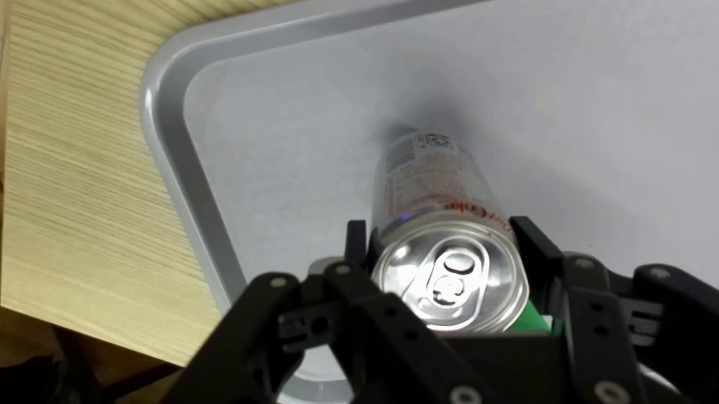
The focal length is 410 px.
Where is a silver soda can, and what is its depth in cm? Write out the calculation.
Pixel: (450, 268)
Endpoints: (372, 231), (512, 231)
Apparent size = 512 - 372 = 140 px
Physical size: about 4.9 cm
Distance from the camera = focal length * physical size / apparent size = 410 * 4.9 / 140 = 14.4 cm
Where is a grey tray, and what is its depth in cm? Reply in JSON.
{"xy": [565, 83], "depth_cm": 23.5}
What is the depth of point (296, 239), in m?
0.290
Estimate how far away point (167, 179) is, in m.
0.252
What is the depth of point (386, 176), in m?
0.187
